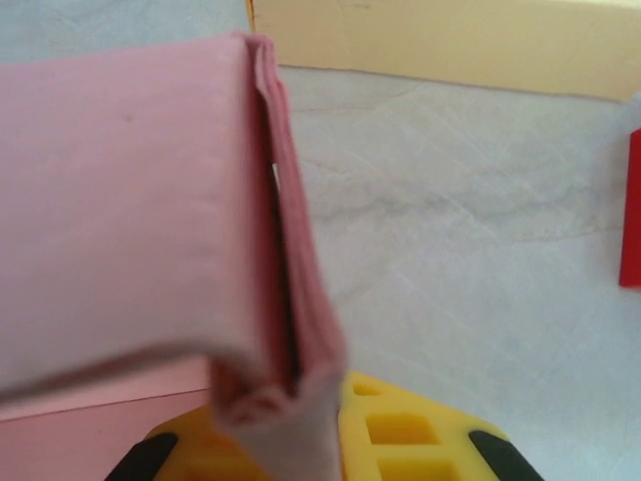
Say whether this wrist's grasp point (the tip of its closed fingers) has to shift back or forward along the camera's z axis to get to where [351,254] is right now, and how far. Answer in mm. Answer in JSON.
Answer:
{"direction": "forward", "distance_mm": 45}

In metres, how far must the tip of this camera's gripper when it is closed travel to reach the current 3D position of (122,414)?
0.067

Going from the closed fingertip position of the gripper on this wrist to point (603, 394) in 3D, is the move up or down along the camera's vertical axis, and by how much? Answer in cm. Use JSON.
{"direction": "down", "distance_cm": 1.8}

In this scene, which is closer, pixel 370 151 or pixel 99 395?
pixel 99 395

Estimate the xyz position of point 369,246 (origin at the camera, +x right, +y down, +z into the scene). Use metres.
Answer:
(0.019, 0.001, 0.139)

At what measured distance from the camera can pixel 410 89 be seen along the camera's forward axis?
15.1cm

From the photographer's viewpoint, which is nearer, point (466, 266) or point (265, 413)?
point (265, 413)

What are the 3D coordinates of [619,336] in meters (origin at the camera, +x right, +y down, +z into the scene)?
(0.110, 0.034, 0.141)

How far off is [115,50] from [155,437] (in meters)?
0.139

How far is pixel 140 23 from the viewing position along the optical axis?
5.78 inches

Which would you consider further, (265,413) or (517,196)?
(517,196)

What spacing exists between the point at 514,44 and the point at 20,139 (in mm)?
167

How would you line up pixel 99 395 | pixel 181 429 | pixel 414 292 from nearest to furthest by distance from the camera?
pixel 181 429
pixel 99 395
pixel 414 292

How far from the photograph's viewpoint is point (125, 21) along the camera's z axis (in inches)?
5.77

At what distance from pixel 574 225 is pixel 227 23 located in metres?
0.152

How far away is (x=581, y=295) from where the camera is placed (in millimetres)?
142

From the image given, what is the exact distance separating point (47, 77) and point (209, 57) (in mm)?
56

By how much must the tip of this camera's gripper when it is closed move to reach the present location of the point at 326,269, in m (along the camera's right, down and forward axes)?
(0.002, -0.026, 0.043)

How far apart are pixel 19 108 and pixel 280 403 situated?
13.5cm

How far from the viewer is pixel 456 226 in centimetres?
14.3

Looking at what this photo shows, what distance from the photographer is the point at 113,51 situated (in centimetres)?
14.3

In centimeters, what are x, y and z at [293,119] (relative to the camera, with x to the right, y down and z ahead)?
(-0.8, -4.5, 14.5)

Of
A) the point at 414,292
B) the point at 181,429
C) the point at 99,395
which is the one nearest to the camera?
the point at 181,429

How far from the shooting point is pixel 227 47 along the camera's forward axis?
14.4cm

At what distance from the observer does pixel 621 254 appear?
146mm

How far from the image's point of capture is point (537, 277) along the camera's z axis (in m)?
0.142
